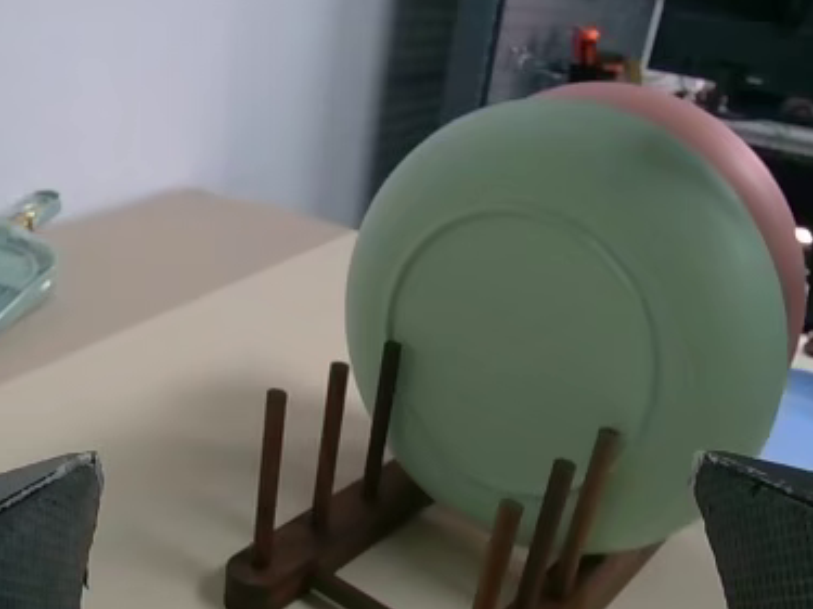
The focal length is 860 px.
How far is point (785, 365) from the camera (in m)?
0.30
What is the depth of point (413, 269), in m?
0.35
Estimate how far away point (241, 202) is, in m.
0.89
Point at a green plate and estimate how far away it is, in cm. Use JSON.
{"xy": [566, 274], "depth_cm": 31.0}
